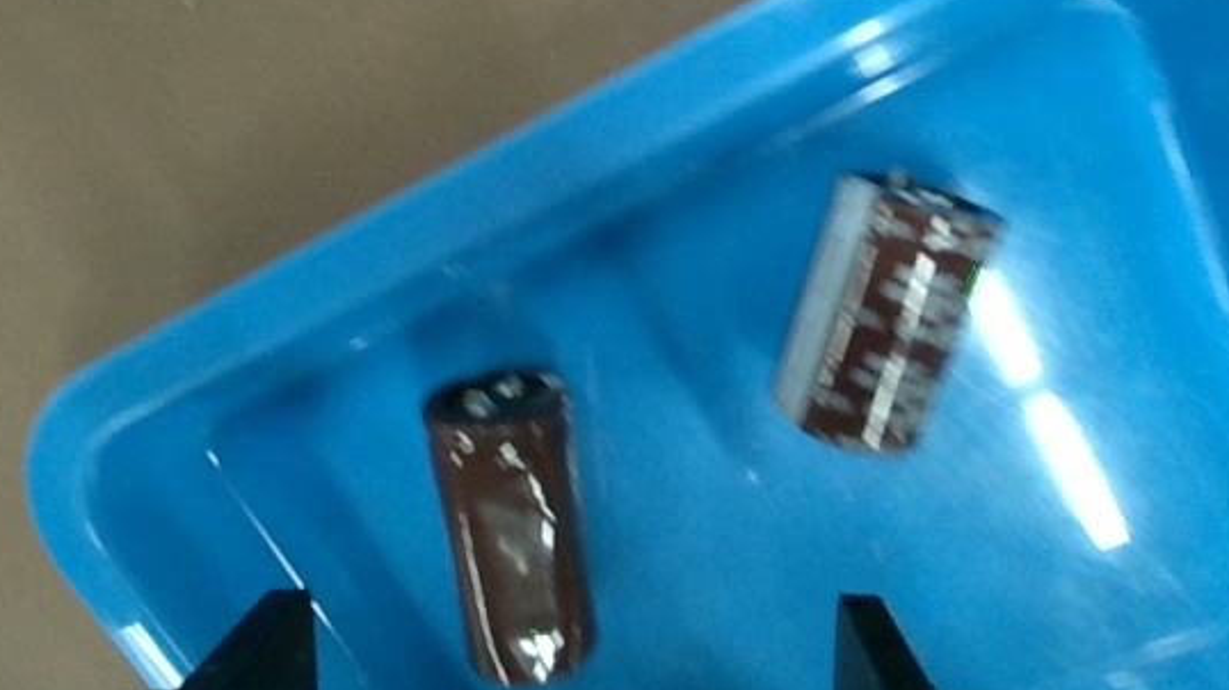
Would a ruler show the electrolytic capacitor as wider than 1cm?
Yes

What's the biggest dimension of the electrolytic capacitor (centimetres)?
About 6.6cm

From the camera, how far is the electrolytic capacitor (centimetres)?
About 17.4cm

